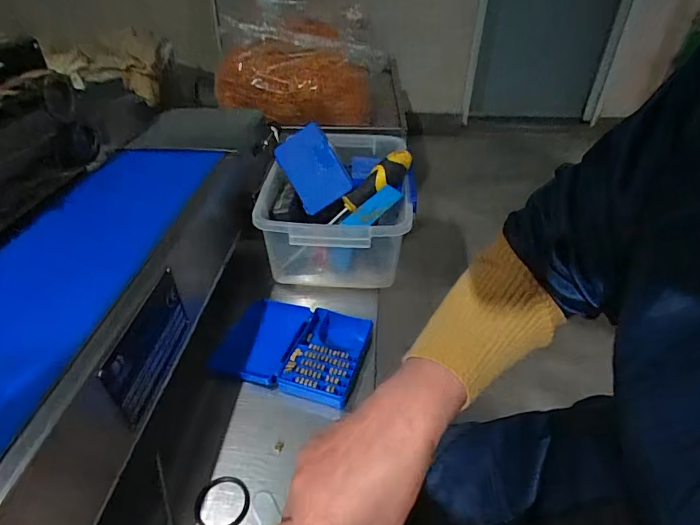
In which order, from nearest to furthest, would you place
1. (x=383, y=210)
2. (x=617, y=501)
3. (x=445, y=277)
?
(x=617, y=501) → (x=383, y=210) → (x=445, y=277)

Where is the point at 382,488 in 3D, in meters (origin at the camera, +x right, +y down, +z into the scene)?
(0.019, 0.133, 0.252)

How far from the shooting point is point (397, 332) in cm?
139.7

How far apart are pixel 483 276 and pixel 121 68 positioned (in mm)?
1381

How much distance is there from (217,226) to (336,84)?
33.37 inches

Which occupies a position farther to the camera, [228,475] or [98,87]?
[98,87]

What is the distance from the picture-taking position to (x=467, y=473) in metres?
0.483

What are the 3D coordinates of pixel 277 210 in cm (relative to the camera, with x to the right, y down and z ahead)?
(-8.7, -6.3, 51.6)

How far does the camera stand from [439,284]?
5.926ft

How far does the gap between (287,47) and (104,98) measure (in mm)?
668

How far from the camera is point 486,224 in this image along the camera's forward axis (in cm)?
186.7

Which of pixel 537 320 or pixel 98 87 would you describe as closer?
pixel 537 320

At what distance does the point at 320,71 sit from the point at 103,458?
1060mm

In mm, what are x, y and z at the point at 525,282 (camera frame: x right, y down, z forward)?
(136, 16, 334)

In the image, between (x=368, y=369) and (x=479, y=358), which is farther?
(x=368, y=369)

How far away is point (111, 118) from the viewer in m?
1.427

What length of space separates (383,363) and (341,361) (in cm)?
96.8

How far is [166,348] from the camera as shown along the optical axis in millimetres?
346

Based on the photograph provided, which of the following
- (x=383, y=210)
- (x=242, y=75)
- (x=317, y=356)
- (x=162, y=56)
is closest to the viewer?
(x=317, y=356)

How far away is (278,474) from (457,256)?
65.20 inches

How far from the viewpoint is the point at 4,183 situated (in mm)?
386

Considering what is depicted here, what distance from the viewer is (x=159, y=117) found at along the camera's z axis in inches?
58.27

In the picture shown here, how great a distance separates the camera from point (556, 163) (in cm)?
241.6
